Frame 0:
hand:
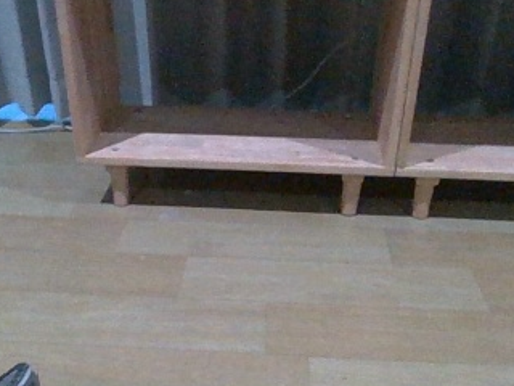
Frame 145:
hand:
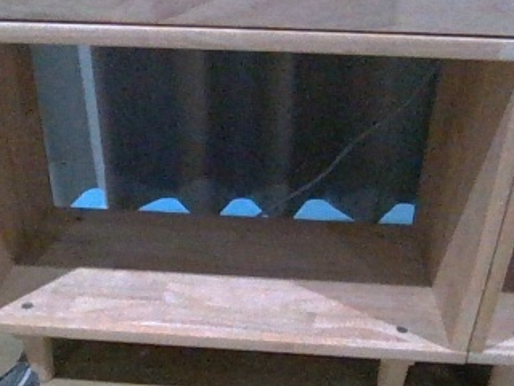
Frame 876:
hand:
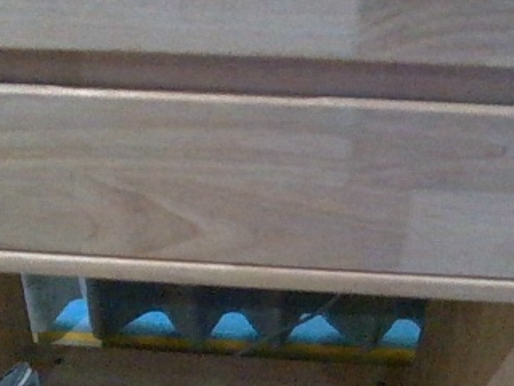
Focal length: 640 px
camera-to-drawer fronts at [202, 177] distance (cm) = 42.4
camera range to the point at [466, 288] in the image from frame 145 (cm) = 69.1
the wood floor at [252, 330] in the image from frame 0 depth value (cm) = 93.9
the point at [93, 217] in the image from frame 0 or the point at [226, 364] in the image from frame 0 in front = point at [226, 364] in the image from frame 0
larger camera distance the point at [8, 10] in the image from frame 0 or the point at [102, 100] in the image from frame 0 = point at [8, 10] in the image from frame 0
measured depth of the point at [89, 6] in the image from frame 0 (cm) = 119.9
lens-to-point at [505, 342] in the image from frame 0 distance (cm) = 93.3
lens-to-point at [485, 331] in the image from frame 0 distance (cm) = 95.5
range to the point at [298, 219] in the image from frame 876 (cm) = 43.4
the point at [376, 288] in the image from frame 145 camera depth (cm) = 81.5
